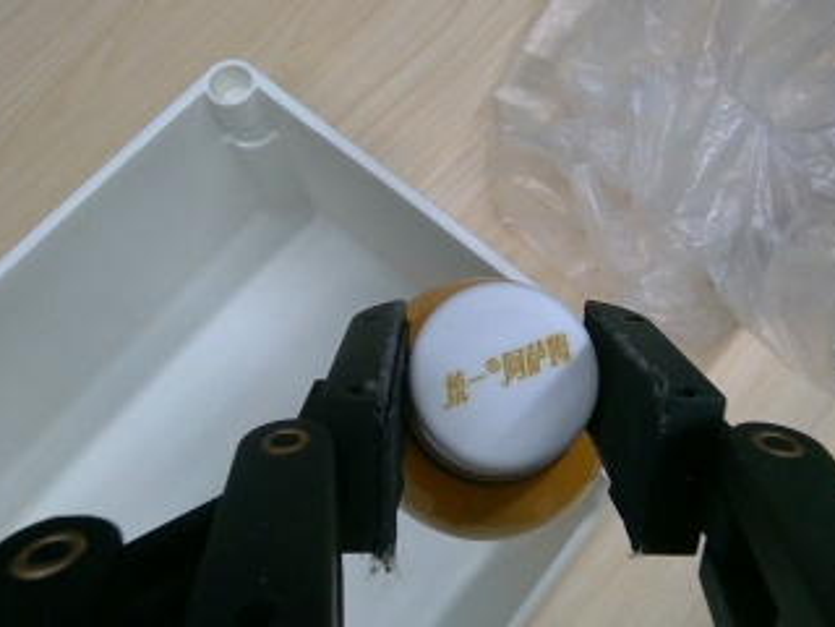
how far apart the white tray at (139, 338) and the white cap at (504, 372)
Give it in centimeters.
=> It comes to 22.2 centimeters.
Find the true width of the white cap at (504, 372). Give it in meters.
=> My estimate is 0.030 meters.
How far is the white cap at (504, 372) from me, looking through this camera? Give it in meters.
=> 0.089 meters, roughly.
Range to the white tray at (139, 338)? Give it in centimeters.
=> The camera is 25.5 centimeters from the white tray at (139, 338).
